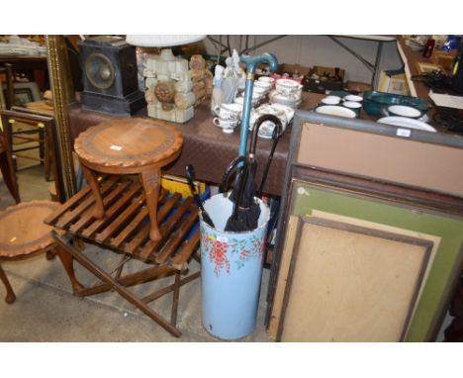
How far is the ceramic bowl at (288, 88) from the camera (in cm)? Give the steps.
Edges: (275, 86), (302, 86)
Actual size ≈ 15.6 cm
Size in pixels = 302 − 275 = 27 px
Focal length ≈ 390 px
Depth = focal length × actual size / size in pixels = 390 × 15.6 / 27 = 225.3 cm
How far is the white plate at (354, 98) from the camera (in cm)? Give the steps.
Edges: (344, 97), (362, 99)
Actual size ≈ 10.4 cm
Size in pixels = √((362 − 344)² + (99 − 97)²) = 18 px
Depth = focal length × actual size / size in pixels = 390 × 10.4 / 18 = 225.3 cm
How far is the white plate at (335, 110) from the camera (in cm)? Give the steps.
Edges: (315, 108), (356, 114)
Actual size ≈ 20.6 cm
Size in pixels = √((356 − 315)² + (114 − 108)²) = 41 px
Depth = focal length × actual size / size in pixels = 390 × 20.6 / 41 = 196.0 cm
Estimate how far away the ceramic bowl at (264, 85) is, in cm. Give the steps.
Edges: (253, 85), (271, 88)
Actual size ≈ 10.8 cm
Size in pixels = √((271 − 253)² + (88 − 85)²) = 18 px
Depth = focal length × actual size / size in pixels = 390 × 10.8 / 18 = 234.0 cm
